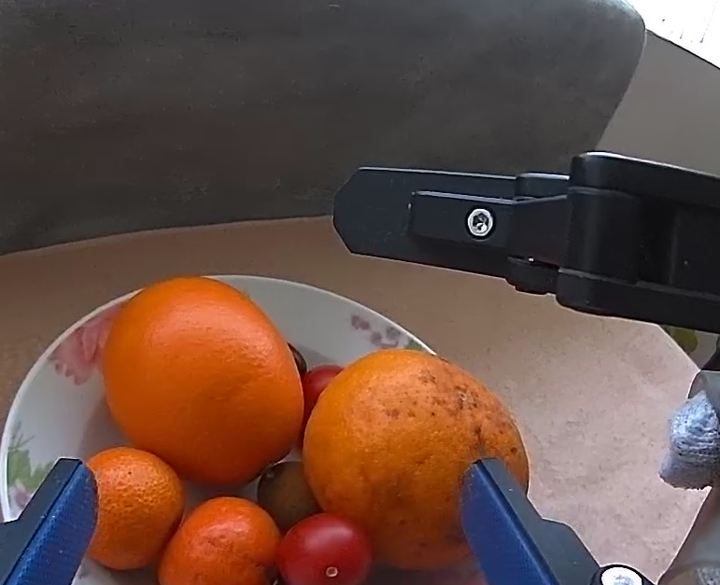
Which lies at a shorter distance from the camera: the surface at (524,134) or the surface at (261,404)? Reply in plain English.

The surface at (261,404), it seems.

Determine the distance from the surface at (261,404) to the surface at (139,10). In cm, please. Round it. Reply in plain English.

Roughly 16 centimetres in a straight line.

Quick one: depth of the surface at (233,104), in cm? Round it. Reply in plain English.

It's roughly 25 centimetres from the lens.

the surface at (139,10) further from lens than the surface at (328,224)
Yes or no?

No

i need the depth for the surface at (718,19)
In cm, please. Round it. Reply in plain English.

Looks like 150 centimetres.

I want to know how far the surface at (233,104) is from the surface at (447,471). In cm, please. Round it. Reply in plain English.

Close to 19 centimetres.

How far would I have to move to get from the surface at (718,19) to the surface at (328,224) in a straight line, in cm? Round it. Reply in plain English.

The distance is about 193 centimetres.

How far away does the surface at (447,471) sit from the point where this was shot, in cm? Round it. Reply in plain English.

About 15 centimetres.

